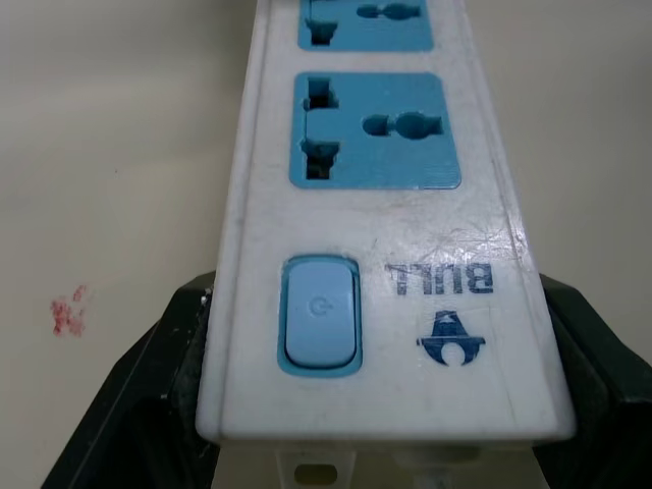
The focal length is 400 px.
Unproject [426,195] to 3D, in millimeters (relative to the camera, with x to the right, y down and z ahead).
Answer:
(18, -9, 74)

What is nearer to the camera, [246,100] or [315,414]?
[315,414]

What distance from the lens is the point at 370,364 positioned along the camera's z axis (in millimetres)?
62

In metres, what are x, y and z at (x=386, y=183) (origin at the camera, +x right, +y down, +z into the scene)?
(0.011, -0.012, 0.076)

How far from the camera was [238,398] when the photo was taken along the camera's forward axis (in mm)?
61

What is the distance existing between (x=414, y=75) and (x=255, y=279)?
5.8cm

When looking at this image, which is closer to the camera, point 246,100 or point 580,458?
point 580,458

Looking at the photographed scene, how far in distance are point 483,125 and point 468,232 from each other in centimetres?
2.7

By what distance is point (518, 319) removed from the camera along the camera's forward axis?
6.4cm

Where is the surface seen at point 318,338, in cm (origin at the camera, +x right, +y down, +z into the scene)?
(-0.1, 1.5, 6.3)

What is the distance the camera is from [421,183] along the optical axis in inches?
2.96

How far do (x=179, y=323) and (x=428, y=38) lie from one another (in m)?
0.084

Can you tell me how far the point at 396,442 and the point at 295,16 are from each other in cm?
9.6

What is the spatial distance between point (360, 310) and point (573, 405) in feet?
0.118

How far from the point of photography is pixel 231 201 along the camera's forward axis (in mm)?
74

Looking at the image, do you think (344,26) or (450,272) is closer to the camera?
(450,272)

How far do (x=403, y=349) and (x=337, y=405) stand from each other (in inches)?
0.52

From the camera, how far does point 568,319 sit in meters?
0.065

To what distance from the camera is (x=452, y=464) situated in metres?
0.065

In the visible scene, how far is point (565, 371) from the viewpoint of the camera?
0.210 feet

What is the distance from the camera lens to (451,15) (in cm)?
9.9
